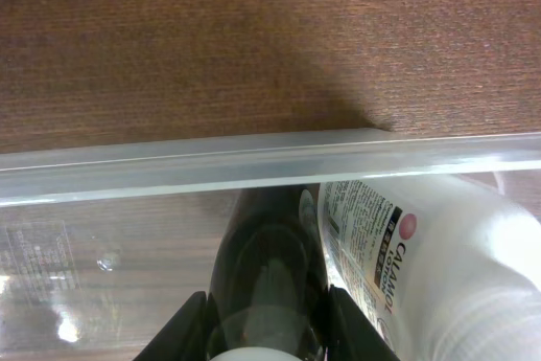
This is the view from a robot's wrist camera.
<question>From the camera's point of view, does the container at (72, 233) need to move closer or farther to get to the white bottle at (439, 253)? Return JSON.</question>
<answer>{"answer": "closer"}</answer>
<question>When the container at (72, 233) is moved to the white bottle at (439, 253), does it go right or left in the photo? Return JSON.</question>
<answer>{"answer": "right"}</answer>
<question>what vertical direction in the picture gets the gripper away from the white bottle at (439, 253), down or up? Return JSON.</question>
<answer>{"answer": "down"}</answer>
